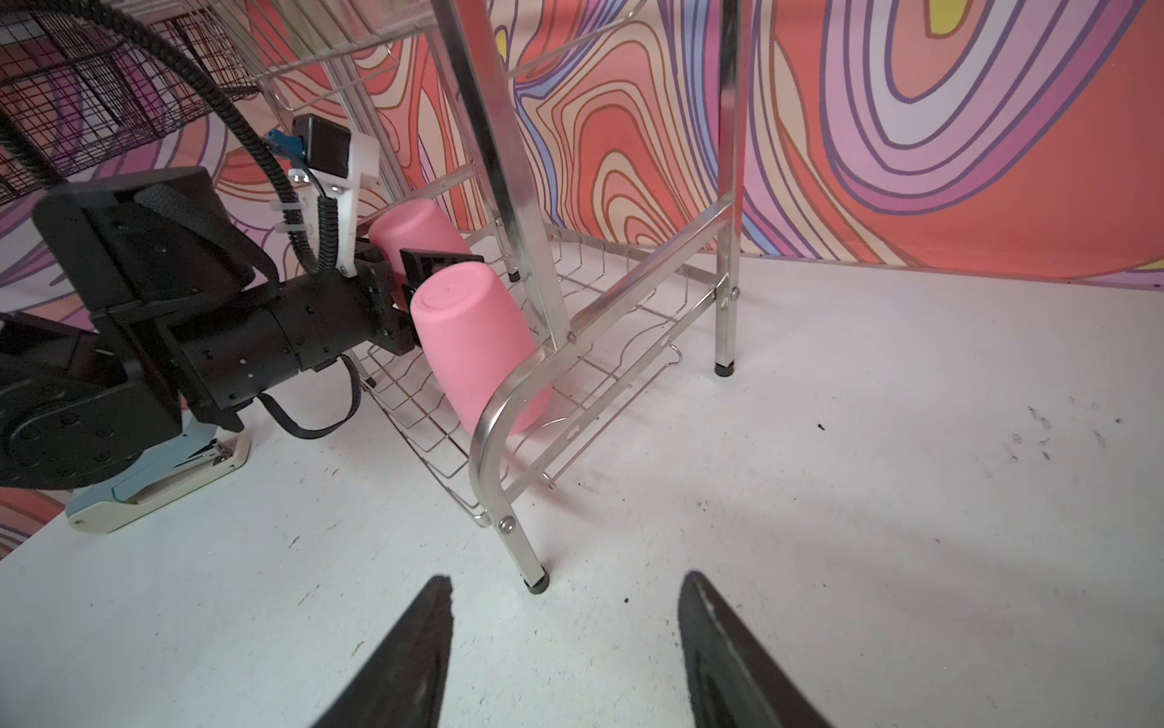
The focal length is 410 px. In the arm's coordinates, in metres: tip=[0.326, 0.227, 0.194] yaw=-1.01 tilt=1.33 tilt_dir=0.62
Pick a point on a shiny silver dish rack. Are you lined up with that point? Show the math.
Shiny silver dish rack: pixel (608, 299)
Spot straight below the gripper: below the picture
Error right in the picture ≈ 0.024 m
Error up in the picture ≈ 0.154 m
Picture right, in the arm's axes = (cos(yaw), sin(yaw)) = (cos(-1.01), sin(-1.01)) = (0.532, -0.847)
Picture up, in the arm's axes = (-sin(yaw), cos(yaw)) = (0.847, 0.532)
Move = error right * picture right + error up * picture up = 0.024 * (0.532, -0.847) + 0.154 * (0.847, 0.532) = (0.143, 0.062) m
New position = tip + move = (0.326, 0.227) + (0.143, 0.062) = (0.469, 0.289) m
Distance to move = sqrt(0.143^2 + 0.062^2) = 0.156 m
Lined up (within 0.02 m)? 0.156 >= 0.02, so no
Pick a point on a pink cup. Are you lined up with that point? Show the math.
Pink cup: pixel (474, 335)
Spot straight below the gripper: below the picture
Error right in the picture ≈ -0.062 m
Error up in the picture ≈ 0.170 m
Picture right, in the arm's axes = (cos(yaw), sin(yaw)) = (cos(-1.01), sin(-1.01)) = (0.532, -0.847)
Picture up, in the arm's axes = (-sin(yaw), cos(yaw)) = (0.847, 0.532)
Move = error right * picture right + error up * picture up = -0.062 * (0.532, -0.847) + 0.170 * (0.847, 0.532) = (0.111, 0.143) m
New position = tip + move = (0.326, 0.227) + (0.111, 0.143) = (0.437, 0.370) m
Distance to move = sqrt(0.111^2 + 0.143^2) = 0.181 m
Lined up (within 0.02 m)? 0.181 >= 0.02, so no
